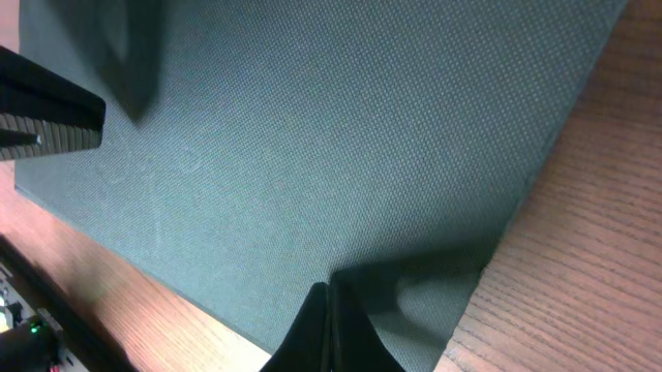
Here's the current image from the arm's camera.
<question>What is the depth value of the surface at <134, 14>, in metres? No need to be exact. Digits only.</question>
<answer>0.11</answer>
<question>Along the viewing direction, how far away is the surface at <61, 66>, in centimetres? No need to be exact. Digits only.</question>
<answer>13</answer>
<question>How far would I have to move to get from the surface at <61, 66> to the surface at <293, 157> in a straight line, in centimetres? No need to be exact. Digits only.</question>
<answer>11</answer>
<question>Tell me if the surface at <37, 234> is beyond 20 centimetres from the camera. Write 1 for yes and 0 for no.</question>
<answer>1</answer>
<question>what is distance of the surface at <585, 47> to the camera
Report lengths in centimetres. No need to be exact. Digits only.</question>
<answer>6</answer>
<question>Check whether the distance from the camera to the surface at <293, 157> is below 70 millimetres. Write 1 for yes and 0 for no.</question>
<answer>0</answer>
